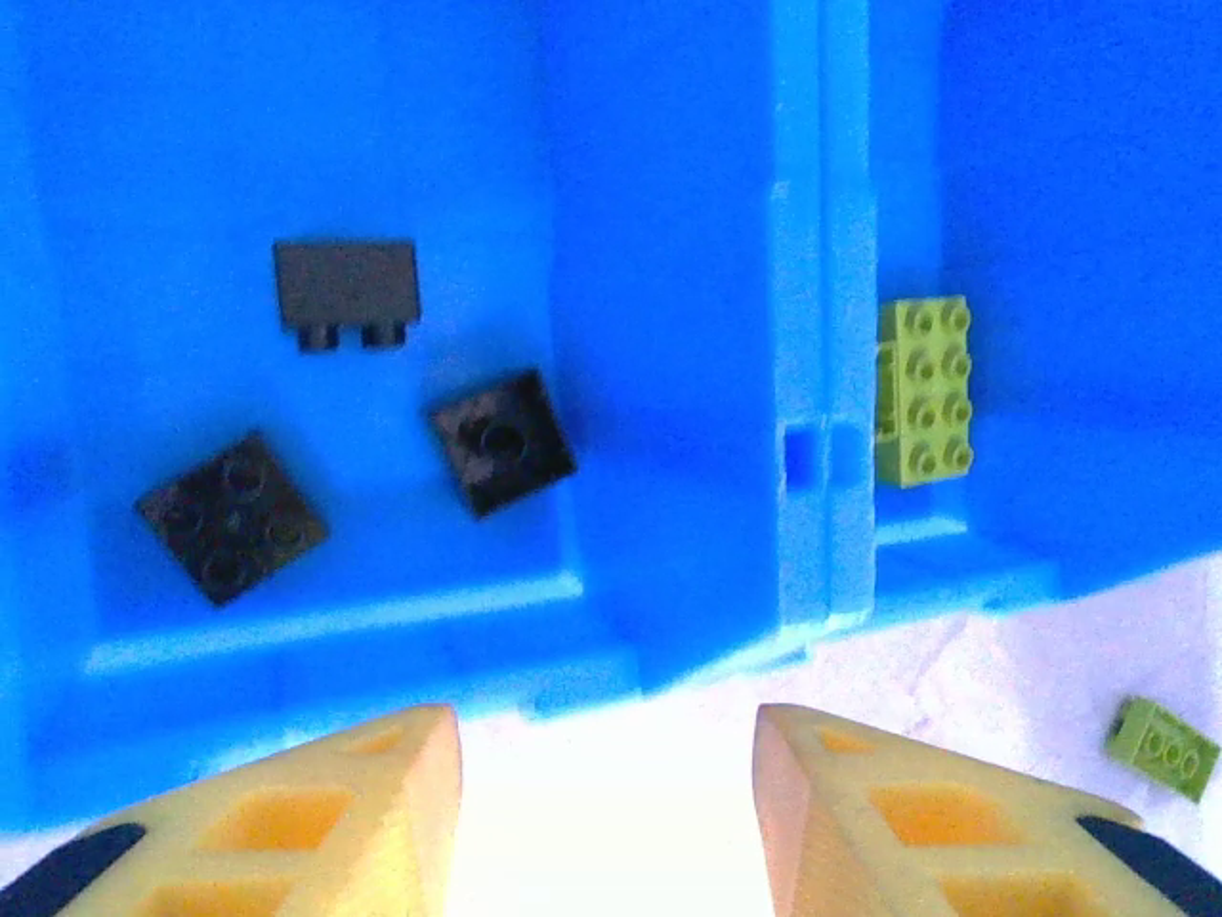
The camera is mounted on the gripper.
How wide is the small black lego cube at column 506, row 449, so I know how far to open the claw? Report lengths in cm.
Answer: approximately 3.0 cm
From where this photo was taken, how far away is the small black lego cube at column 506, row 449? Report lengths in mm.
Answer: approximately 201 mm
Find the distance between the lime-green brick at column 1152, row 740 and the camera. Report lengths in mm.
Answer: approximately 354 mm
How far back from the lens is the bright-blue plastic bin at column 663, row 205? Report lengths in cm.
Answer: approximately 15.2 cm
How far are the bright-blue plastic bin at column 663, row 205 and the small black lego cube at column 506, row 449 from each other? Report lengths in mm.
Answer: approximately 79 mm
